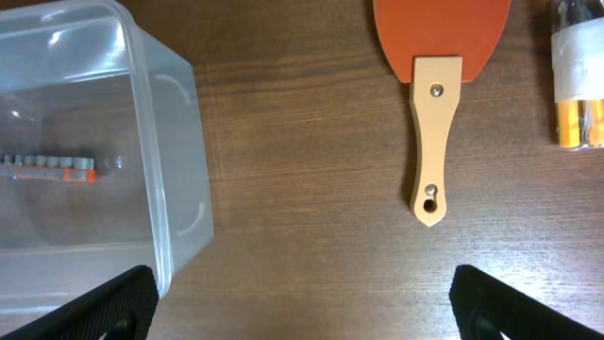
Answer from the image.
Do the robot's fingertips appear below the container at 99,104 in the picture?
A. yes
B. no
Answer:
A
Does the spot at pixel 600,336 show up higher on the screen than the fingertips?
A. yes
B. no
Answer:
B
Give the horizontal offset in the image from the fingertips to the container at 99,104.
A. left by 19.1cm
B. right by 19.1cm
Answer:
A
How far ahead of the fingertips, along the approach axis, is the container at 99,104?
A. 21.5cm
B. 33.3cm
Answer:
A
